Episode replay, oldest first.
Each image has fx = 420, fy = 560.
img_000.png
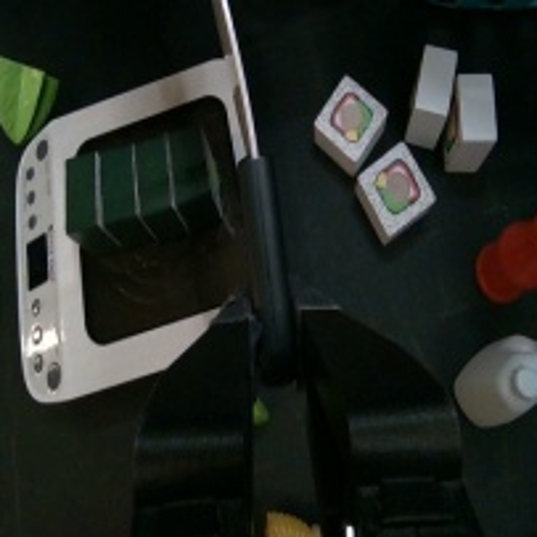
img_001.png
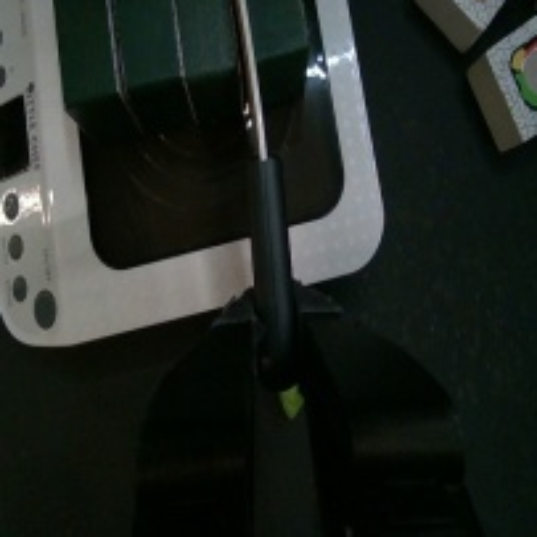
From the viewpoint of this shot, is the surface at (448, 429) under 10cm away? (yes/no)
Yes.
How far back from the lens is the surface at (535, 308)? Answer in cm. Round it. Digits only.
22
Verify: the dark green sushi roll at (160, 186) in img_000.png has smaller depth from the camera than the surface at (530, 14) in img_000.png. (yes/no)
Yes.
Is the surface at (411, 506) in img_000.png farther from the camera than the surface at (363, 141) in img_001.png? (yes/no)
No.
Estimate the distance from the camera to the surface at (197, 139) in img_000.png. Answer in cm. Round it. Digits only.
26
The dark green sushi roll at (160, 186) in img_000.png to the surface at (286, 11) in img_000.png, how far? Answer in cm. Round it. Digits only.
18
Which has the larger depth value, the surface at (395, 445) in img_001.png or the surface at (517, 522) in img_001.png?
surface at (517, 522) in img_001.png
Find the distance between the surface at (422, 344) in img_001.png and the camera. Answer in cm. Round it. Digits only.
22
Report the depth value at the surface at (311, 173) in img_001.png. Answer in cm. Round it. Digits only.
20
